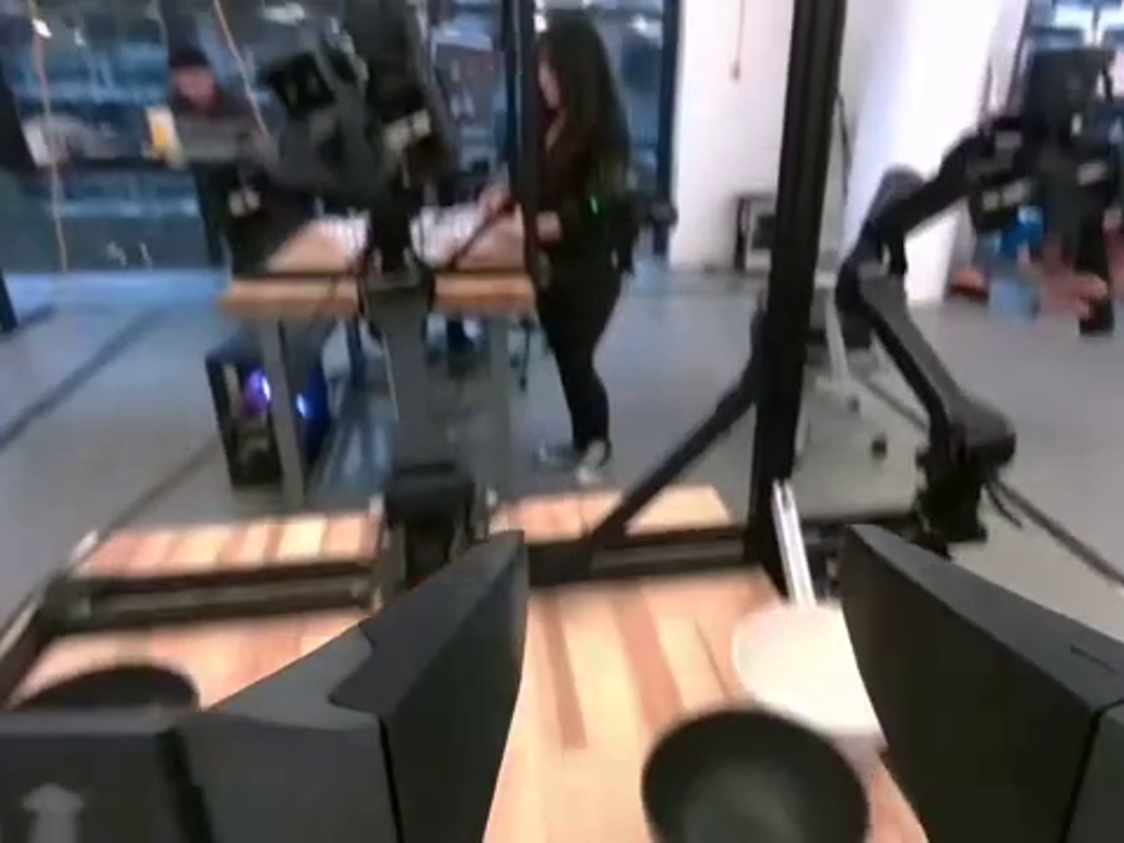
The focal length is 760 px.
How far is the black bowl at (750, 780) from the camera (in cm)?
51.0
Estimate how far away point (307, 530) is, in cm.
87.5
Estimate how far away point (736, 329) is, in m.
3.928
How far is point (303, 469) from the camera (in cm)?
216.3
